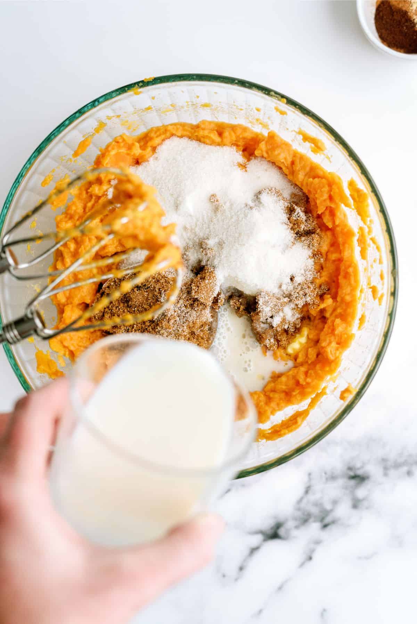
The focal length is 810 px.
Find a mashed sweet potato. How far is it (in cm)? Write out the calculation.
Pixel: (330, 273)
Endpoints: (98, 156), (351, 336)
Apparent size = √((351 - 98)² + (336 - 156)²) = 310 px
True size ≈ 18.7 cm
Depth = focal length × true size / apparent size = 810 × 18.7 / 310 = 48.9 cm
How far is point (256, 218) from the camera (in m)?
0.48
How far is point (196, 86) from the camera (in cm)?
49.9
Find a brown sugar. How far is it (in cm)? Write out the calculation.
Pixel: (211, 299)
Endpoints: (94, 319), (316, 254)
Apparent size = √((316 - 94)² + (319 - 254)²) = 231 px
True size ≈ 14.0 cm
Depth = focal length × true size / apparent size = 810 × 14.0 / 231 = 49.1 cm
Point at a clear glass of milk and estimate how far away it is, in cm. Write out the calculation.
Pixel: (146, 438)
Endpoints: (82, 534), (205, 351)
Apparent size = √((205 - 82)² + (534 - 351)²) = 220 px
True size ≈ 9.6 cm
Depth = focal length × true size / apparent size = 810 × 9.6 / 220 = 35.3 cm
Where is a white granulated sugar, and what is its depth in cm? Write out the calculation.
Pixel: (228, 214)
Endpoints: (161, 145), (297, 282)
Apparent size = √((297 - 161)² + (282 - 145)²) = 193 px
True size ≈ 11.7 cm
Depth = focal length × true size / apparent size = 810 × 11.7 / 193 = 49.1 cm
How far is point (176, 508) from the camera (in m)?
0.34
